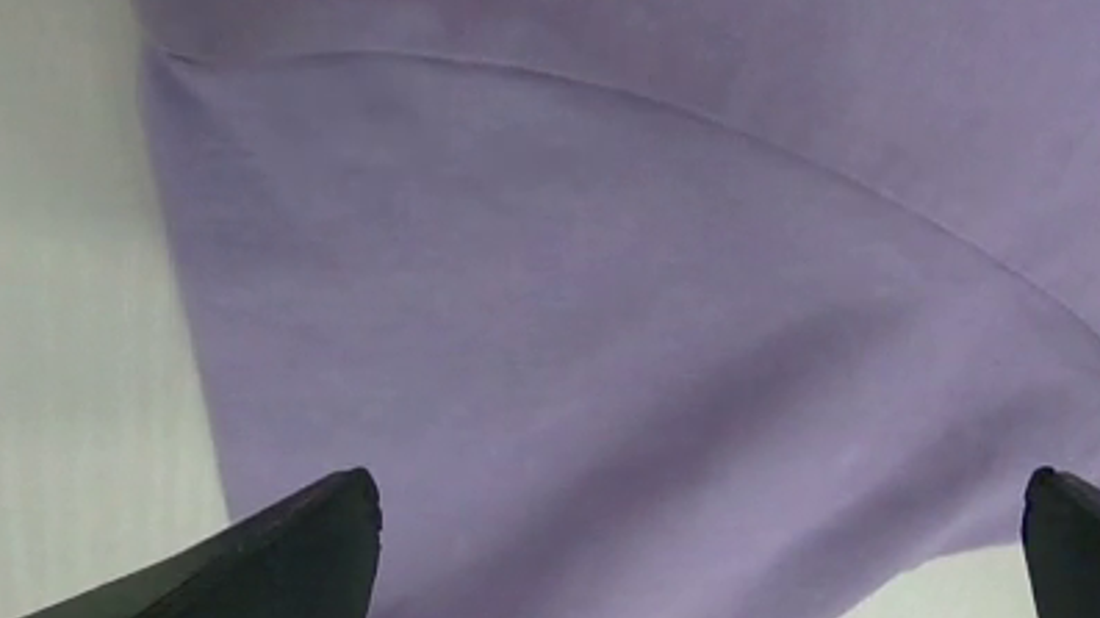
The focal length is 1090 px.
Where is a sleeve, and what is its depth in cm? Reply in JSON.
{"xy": [649, 436], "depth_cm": 21.4}
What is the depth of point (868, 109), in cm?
18.9
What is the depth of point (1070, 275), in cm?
21.3
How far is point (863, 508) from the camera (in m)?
0.233
